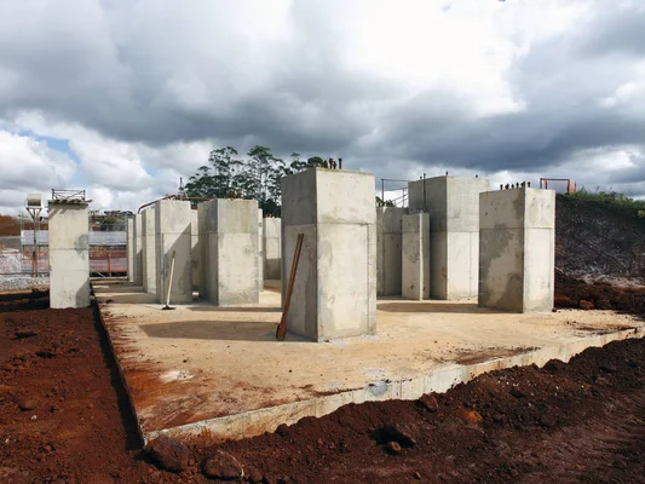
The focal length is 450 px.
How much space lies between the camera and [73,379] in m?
6.04

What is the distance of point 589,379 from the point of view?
6706 mm

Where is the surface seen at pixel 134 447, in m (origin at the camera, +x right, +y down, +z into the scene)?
(-1.72, 1.88, 4.12)

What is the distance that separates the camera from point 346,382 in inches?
209

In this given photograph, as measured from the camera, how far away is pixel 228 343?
748cm

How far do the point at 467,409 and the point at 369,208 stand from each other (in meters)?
3.76

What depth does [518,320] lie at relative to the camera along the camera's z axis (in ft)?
31.5

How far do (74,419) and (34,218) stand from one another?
1819 cm

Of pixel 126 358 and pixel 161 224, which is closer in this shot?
pixel 126 358

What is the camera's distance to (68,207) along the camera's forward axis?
1210 centimetres

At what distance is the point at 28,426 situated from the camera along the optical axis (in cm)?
462

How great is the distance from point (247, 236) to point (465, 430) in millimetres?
8591

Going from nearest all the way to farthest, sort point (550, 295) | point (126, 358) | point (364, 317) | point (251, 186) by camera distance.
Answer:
1. point (126, 358)
2. point (364, 317)
3. point (550, 295)
4. point (251, 186)

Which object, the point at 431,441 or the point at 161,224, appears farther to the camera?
the point at 161,224

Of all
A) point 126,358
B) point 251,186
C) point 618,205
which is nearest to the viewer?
point 126,358

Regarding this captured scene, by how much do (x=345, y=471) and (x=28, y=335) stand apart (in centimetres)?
751

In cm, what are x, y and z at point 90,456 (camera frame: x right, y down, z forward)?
(-206, 190, 397)

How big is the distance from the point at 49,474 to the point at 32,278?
22.3m

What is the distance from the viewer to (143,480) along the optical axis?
3648 millimetres

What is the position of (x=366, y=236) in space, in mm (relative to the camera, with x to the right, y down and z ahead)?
(768, -95, 7895)

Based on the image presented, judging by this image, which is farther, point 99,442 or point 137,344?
point 137,344

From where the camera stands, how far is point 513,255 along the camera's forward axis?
419 inches

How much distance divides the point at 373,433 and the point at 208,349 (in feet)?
11.1
